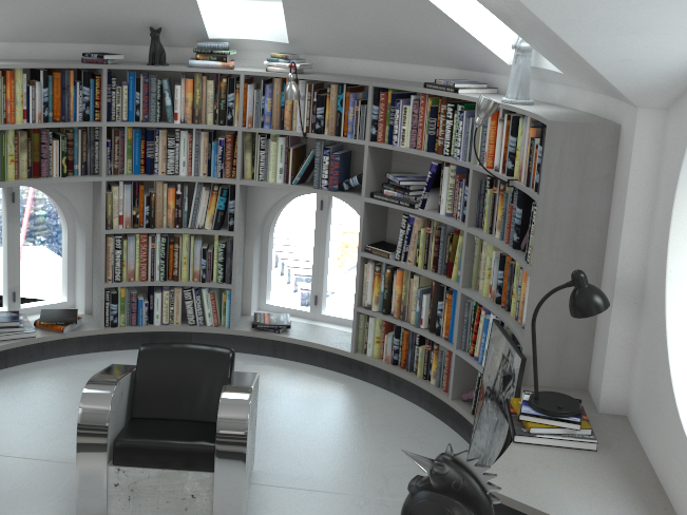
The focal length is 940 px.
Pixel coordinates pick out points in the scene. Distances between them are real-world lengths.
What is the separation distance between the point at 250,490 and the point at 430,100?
2566 millimetres

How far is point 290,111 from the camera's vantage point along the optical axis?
638 centimetres

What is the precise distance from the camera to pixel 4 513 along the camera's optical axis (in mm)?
4646

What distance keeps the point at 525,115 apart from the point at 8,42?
344 cm

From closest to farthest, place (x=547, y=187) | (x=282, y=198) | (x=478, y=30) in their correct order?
1. (x=547, y=187)
2. (x=478, y=30)
3. (x=282, y=198)

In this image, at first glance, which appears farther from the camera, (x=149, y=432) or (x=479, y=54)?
(x=479, y=54)

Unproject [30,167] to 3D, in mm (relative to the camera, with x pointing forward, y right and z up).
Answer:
(6150, -2100, 602)

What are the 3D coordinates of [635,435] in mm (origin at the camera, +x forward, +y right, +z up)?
(4424, 1335, -809)

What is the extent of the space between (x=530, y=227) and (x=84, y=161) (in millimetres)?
3140

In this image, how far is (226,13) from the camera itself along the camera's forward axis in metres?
6.43

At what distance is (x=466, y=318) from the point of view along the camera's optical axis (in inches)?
226

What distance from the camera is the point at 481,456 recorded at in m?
5.10

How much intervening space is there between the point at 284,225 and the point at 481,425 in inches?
958

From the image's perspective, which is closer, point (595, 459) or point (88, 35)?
point (595, 459)

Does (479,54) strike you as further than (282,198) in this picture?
No

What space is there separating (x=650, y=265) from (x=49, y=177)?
3914 millimetres

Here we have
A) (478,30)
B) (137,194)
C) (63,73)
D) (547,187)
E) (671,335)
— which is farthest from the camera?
(137,194)

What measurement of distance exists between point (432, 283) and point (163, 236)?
6.48 feet

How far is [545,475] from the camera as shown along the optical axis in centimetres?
399

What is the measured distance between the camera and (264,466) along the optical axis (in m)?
5.30

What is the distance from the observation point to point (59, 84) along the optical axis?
6073 mm

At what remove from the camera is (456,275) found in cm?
586

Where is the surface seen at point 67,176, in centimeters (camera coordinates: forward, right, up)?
(630, -189, 55)
